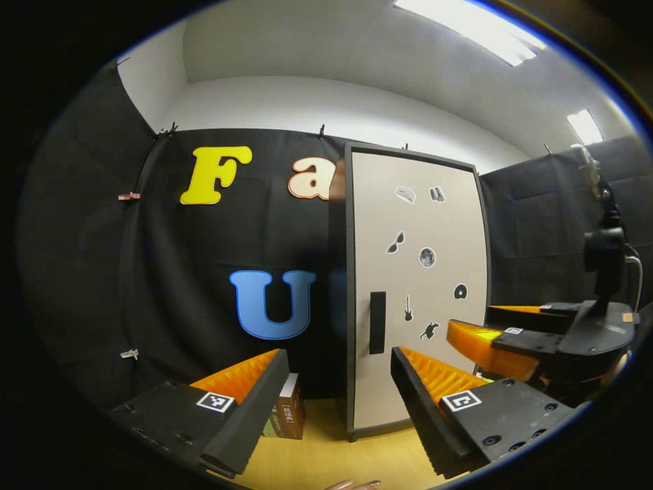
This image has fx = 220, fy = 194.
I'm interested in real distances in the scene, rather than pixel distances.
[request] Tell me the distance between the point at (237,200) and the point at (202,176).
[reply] About 0.219m, straight-line.
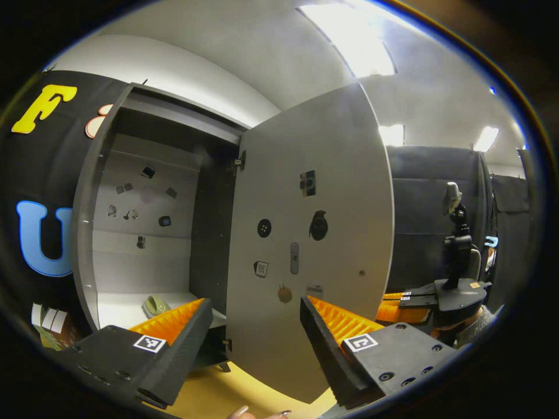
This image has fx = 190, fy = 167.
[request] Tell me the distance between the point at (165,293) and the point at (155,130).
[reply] About 0.636m, straight-line.
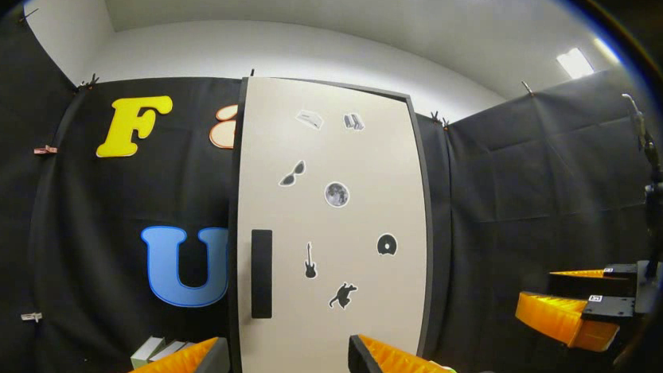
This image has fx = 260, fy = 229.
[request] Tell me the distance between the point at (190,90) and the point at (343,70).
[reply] About 0.853m, straight-line.
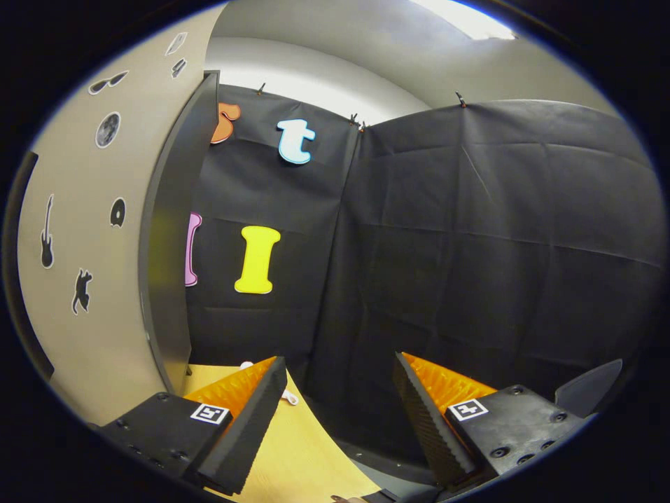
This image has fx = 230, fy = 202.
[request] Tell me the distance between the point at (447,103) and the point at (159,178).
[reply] About 1.907m, straight-line.
